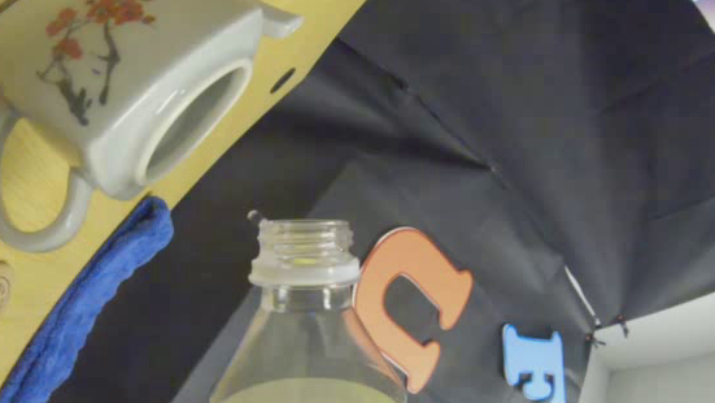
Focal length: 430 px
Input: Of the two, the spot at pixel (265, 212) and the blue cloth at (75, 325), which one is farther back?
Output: the spot at pixel (265, 212)
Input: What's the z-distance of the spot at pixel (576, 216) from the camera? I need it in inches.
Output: 51.4in
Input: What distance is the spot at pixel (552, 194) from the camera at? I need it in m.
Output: 1.278m
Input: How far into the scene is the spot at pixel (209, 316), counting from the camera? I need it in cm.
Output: 65.8cm
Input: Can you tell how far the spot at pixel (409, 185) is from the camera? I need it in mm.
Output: 1095mm
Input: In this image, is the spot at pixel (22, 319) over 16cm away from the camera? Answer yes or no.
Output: yes
